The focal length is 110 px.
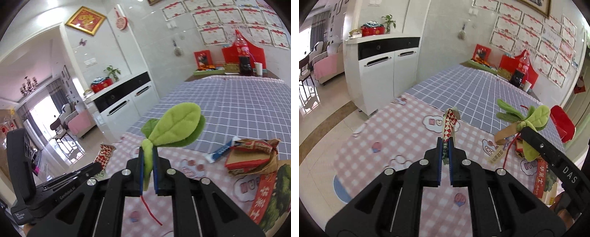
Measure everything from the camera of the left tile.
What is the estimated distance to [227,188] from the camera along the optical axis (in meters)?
0.14

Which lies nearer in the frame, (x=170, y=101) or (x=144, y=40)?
(x=170, y=101)

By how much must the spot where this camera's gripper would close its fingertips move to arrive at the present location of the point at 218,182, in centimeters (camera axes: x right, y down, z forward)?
(13.8, 8.2, 3.2)

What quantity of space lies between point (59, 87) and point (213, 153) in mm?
6371

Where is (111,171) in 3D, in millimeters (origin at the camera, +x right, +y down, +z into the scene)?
(-102, 145, 295)

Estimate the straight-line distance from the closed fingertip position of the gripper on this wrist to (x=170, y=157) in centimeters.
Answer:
16.3

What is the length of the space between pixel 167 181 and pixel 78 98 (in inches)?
167.57

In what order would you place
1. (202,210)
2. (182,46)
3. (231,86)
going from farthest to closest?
1. (182,46)
2. (231,86)
3. (202,210)

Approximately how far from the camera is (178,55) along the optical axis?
1.09m

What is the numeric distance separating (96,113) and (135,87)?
0.56 metres

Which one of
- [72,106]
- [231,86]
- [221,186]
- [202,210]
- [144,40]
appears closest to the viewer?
[202,210]

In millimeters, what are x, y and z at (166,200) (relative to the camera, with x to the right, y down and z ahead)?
(39, 153, 177)

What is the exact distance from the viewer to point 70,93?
3.96 m

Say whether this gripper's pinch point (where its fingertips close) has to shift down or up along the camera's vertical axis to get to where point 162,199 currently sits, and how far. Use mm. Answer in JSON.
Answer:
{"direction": "down", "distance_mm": 117}

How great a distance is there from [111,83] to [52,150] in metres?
3.53

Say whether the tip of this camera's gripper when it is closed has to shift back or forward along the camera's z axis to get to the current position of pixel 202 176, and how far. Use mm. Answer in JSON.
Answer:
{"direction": "forward", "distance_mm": 62}

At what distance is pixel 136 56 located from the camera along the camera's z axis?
1418mm

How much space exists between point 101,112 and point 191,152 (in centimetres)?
99.4

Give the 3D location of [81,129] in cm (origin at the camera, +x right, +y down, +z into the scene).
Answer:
(-161.0, 17.7, 245.8)

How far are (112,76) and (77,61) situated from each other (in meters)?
0.54

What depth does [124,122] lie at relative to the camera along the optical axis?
1.27 meters

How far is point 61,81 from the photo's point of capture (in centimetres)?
413.1

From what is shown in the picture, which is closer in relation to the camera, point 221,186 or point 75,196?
point 75,196

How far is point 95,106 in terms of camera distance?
1021 mm

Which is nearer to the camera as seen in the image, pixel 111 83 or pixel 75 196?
pixel 75 196

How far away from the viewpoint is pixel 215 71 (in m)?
0.71

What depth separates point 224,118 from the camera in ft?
0.98
